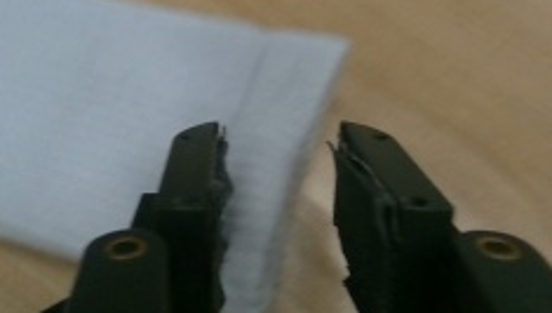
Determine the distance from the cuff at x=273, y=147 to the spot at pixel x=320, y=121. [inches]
0.7 in
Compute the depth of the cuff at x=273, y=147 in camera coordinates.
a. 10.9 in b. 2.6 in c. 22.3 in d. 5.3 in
d. 5.3 in
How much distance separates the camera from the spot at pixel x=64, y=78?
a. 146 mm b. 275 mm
a. 146 mm
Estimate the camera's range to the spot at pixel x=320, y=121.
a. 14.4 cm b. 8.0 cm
a. 14.4 cm
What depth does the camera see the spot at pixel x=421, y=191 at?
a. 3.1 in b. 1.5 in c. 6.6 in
a. 3.1 in
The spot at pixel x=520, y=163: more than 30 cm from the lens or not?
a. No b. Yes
a. No
